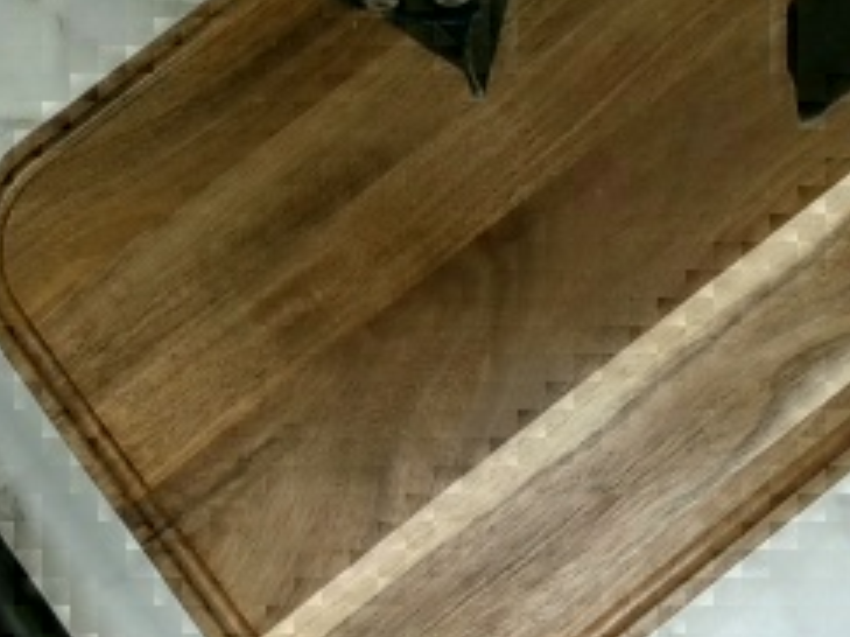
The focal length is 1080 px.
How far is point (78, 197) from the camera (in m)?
0.45
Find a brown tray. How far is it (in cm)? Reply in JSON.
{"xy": [459, 351], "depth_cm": 43.5}
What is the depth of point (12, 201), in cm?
45.4
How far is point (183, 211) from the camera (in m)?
0.45
